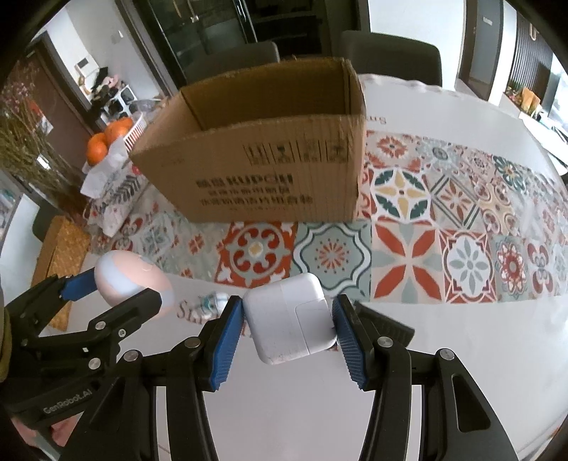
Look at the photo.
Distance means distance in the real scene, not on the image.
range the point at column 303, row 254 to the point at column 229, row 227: 109mm
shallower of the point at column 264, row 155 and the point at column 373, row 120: the point at column 264, row 155
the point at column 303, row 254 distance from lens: 253mm
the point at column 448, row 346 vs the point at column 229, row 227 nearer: the point at column 448, row 346
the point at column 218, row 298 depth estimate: 221mm
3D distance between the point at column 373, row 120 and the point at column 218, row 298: 394mm
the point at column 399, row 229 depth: 242mm
